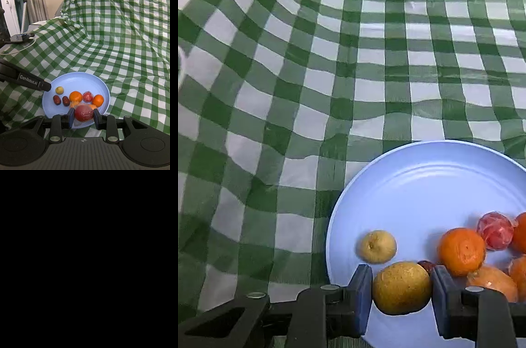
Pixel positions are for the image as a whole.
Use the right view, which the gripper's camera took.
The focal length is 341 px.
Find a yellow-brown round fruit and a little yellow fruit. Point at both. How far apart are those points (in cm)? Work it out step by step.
Yellow-brown round fruit: at (401, 288), depth ≈ 12.6 cm
Little yellow fruit: at (377, 247), depth ≈ 25.1 cm
Gap in the image plane ≈ 1.9 cm
Depth gap = 25.1 − 12.6 = 12.5 cm
Distance = √(gap in the image plane² + depth gap²) = √(1.9² + 12.5²) = 12.6 cm
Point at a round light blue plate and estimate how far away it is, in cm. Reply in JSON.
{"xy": [427, 183], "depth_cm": 29.9}
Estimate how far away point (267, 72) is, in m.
0.308
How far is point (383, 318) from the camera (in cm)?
23.8
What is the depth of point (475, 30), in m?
0.436
